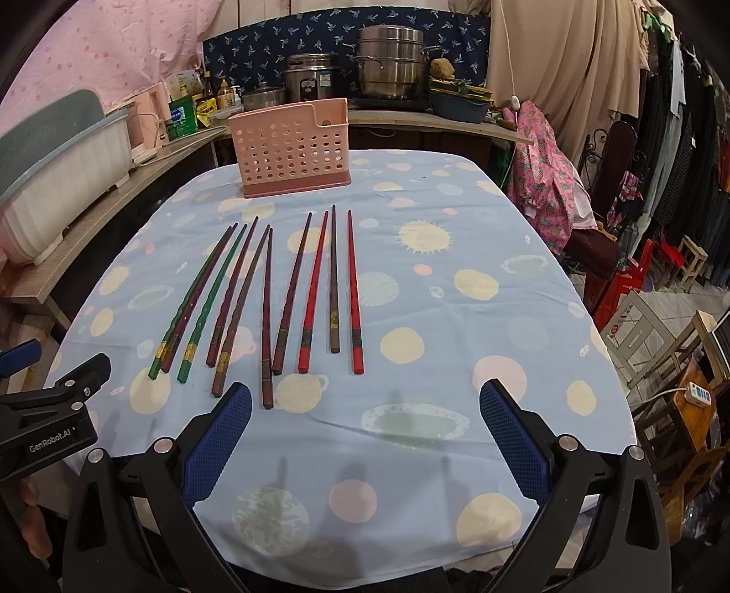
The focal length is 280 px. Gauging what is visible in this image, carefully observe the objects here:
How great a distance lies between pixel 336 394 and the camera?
0.198m

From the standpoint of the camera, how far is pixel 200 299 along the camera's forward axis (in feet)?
0.876

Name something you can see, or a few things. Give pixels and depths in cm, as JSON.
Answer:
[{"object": "matt printed cloth tablecloth", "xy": [456, 319], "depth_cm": 24.2}, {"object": "perforated pink plastic holder", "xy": [292, 151], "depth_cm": 38.0}]

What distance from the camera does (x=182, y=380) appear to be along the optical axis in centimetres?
19.9

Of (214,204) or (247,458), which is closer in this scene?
(247,458)

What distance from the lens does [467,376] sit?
0.669 feet

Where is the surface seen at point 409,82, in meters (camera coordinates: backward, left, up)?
(-0.817, -0.163, 0.850)

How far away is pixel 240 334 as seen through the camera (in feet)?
0.774

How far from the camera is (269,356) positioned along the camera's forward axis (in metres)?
0.219

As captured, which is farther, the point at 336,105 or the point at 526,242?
the point at 336,105

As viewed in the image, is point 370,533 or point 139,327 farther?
point 139,327

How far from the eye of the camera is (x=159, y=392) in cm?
19.2

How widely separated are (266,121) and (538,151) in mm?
1014

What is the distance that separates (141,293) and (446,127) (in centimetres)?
91.9

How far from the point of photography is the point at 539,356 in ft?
0.697

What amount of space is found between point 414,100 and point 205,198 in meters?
0.882

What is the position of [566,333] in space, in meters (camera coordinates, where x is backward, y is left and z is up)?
(-0.226, -0.196, -0.026)

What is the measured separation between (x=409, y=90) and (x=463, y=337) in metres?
1.056
